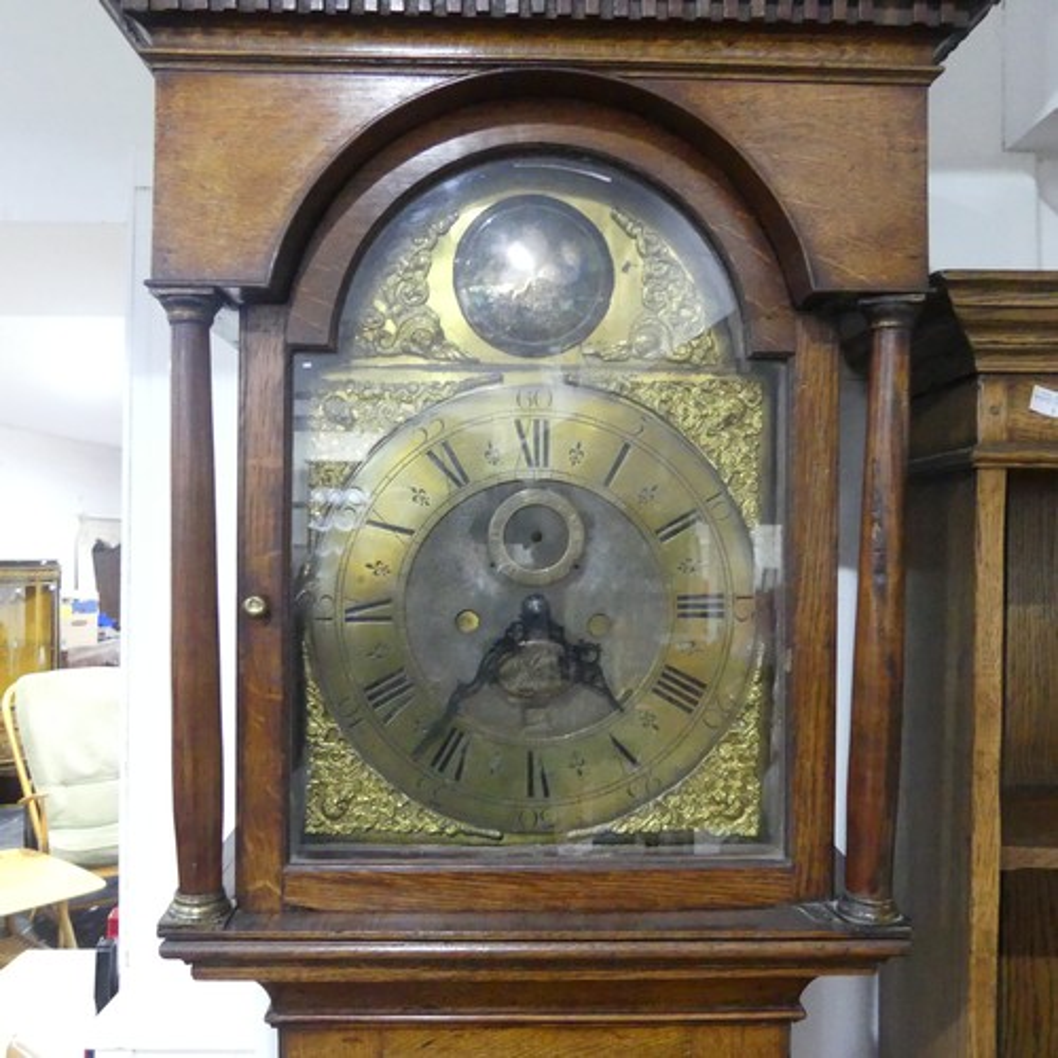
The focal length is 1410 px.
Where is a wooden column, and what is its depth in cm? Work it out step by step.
Location: (193, 618)
Edges: (187, 295), (199, 923)
Size in the image = √((199 − 187)² + (923 − 295)²) = 628 px
Actual size ≈ 40.5 cm
Distance from the camera = focal length × actual size ÷ size in the image = 1410 × 40.5 ÷ 628 = 90.9 cm
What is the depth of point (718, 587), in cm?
96.1
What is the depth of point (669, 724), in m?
0.955
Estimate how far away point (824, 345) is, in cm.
94.2
